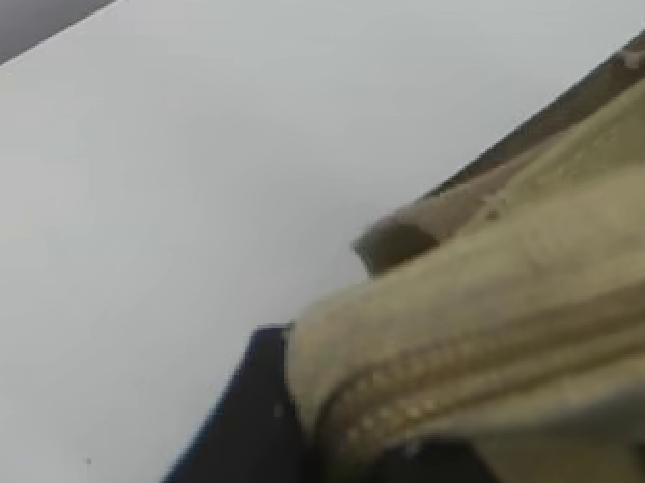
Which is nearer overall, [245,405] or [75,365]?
[245,405]

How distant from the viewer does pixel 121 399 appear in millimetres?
329

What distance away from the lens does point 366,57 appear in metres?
0.416

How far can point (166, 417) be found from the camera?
32.5cm

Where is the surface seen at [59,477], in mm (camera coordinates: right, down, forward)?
(-79, 70, 313)

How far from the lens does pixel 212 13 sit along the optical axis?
430 millimetres

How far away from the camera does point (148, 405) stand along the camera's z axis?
12.89 inches

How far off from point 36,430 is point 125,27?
0.591 feet

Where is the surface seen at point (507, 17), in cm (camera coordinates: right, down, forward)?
(7.9, -9.6, 43.1)

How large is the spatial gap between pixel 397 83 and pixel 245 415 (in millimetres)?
322

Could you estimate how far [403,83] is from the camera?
1.339 feet

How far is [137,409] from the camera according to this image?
1.073 ft

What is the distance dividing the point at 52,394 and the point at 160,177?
92 mm

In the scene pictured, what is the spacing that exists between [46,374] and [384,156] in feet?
0.477

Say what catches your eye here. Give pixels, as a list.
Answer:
- zipper [577, 324]

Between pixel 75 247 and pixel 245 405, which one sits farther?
pixel 75 247

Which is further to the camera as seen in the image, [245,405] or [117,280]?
[117,280]

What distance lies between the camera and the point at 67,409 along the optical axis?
325 millimetres
